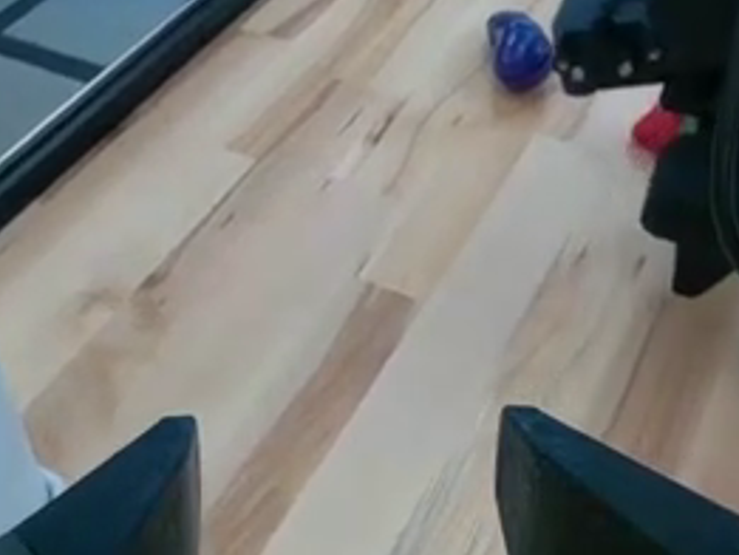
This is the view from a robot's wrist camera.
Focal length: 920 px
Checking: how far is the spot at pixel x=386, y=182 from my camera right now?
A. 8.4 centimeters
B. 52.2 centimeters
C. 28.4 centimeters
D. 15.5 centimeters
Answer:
B
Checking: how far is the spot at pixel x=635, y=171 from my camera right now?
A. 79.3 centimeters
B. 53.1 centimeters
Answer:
B
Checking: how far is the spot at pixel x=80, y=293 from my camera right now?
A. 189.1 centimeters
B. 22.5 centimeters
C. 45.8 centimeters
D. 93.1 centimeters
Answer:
C
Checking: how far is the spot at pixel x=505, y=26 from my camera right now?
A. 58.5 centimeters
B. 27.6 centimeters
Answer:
A
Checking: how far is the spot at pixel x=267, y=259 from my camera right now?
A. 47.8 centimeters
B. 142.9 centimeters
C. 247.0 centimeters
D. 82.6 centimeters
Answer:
A
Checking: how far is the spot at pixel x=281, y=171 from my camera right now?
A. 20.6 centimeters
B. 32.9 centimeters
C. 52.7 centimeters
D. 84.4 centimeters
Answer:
C
